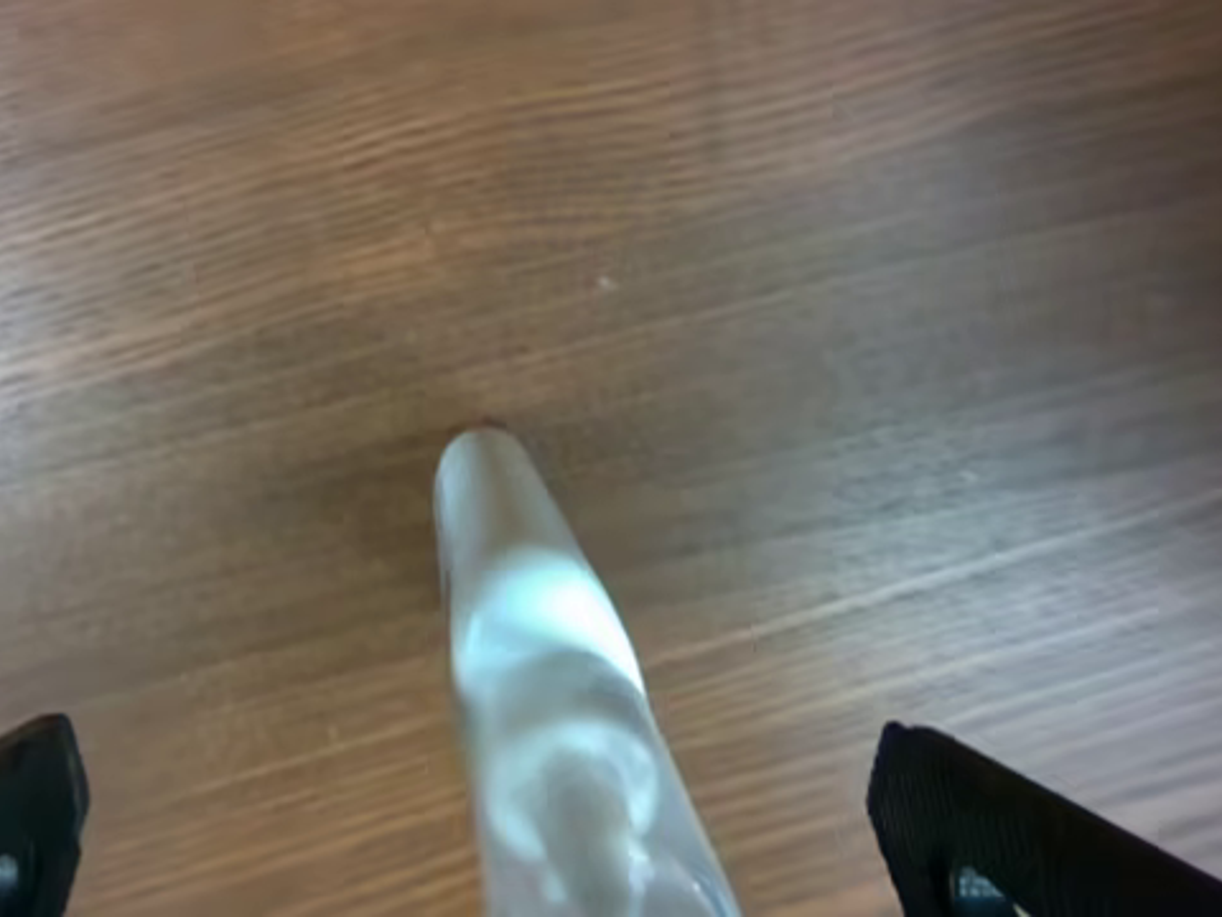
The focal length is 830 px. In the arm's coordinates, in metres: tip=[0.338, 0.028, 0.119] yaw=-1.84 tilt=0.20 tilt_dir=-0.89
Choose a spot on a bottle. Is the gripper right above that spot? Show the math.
Bottle: at (594, 849)
Spot straight below the gripper: (473, 626)
Error right in the image ≈ 0.013 m
Error up in the image ≈ -0.017 m
Image right, in the arm's axes = (cos(yaw), sin(yaw)) = (cos(-1.84), sin(-1.84)) = (-0.266, -0.964)
Image up, in the arm's axes = (-sin(yaw), cos(yaw)) = (0.964, -0.266)
Move = error right · image right + error up · image up = 0.013 · (-0.266, -0.964) + (-0.017) · (0.964, -0.266) = (-0.020, -0.008) m
New position = tip + move = (0.338, 0.028) + (-0.020, -0.008) = (0.318, 0.020) m
Length of the move = √((-0.020)² + (-0.008)²) = 0.022 m
Lined up (within 0.02 m)? 0.022 ≥ 0.02, so no
